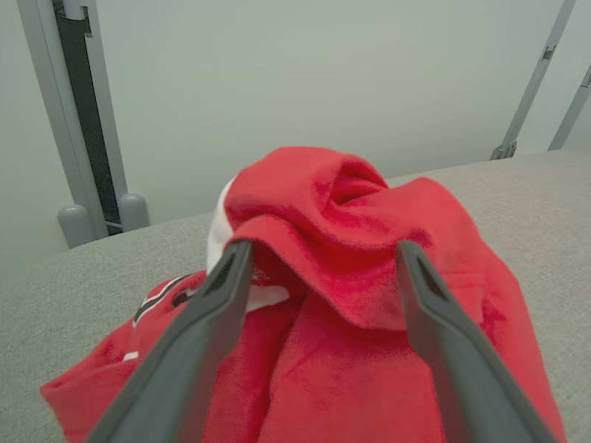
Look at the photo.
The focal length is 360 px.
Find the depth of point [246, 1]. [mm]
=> Roughly 496 millimeters from the viewpoint.
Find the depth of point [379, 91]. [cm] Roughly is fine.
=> Roughly 70 centimeters.
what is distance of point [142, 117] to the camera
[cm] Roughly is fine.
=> The depth is 52 centimeters.
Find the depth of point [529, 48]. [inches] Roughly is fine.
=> About 34 inches from the camera.
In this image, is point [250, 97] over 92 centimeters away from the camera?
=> No.
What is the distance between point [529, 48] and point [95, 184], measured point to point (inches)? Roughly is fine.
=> Looks like 40 inches.
